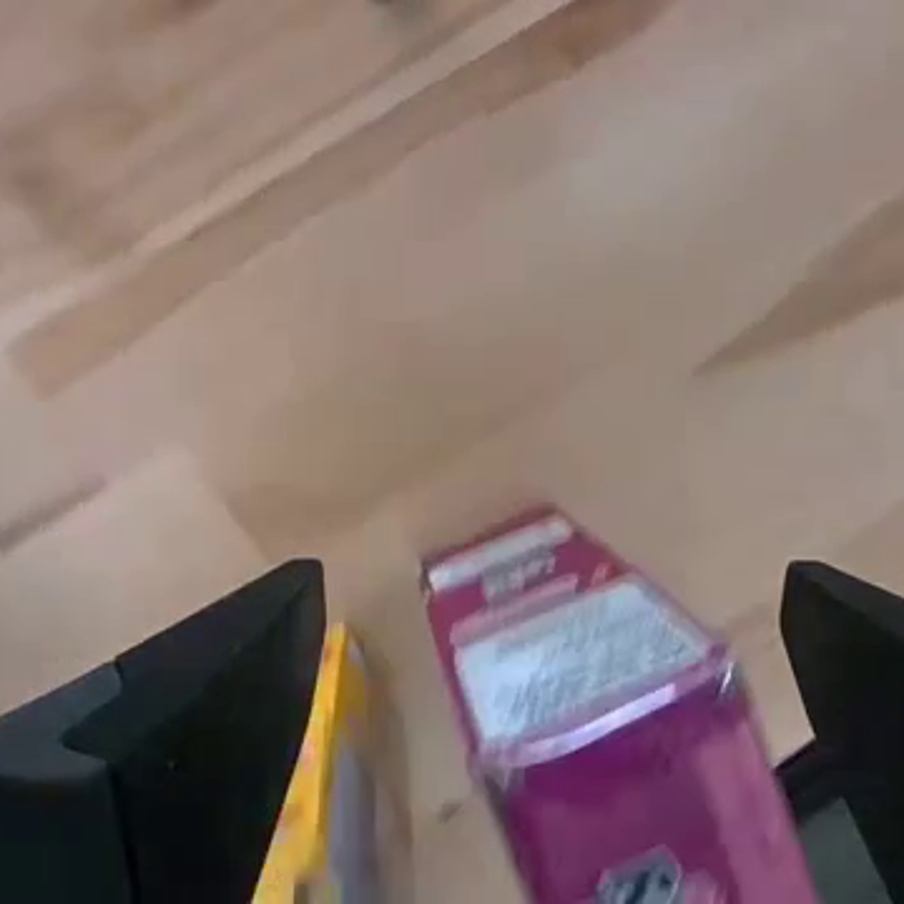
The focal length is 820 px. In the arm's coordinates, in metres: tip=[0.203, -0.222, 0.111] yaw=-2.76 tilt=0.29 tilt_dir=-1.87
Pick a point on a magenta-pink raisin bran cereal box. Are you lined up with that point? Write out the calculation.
Magenta-pink raisin bran cereal box: pixel (598, 716)
Spot straight below the gripper: (446, 471)
Error right in the picture ≈ 0.007 m
Error up in the picture ≈ -0.020 m
Picture right, in the arm's axes = (cos(yaw), sin(yaw)) = (cos(-2.76), sin(-2.76)) = (-0.928, -0.372)
Picture up, in the arm's axes = (-sin(yaw), cos(yaw)) = (0.372, -0.928)
Move = error right · picture right + error up · picture up = 0.007 · (-0.928, -0.372) + (-0.020) · (0.372, -0.928) = (-0.014, 0.016) m
Target = tip + move = (0.203, -0.222) + (-0.014, 0.016) = (0.189, -0.206) m
Distance to move = √((-0.014)² + 0.016²) = 0.021 m
Lined up (within 0.02 m)? 0.021 ≥ 0.02, so no
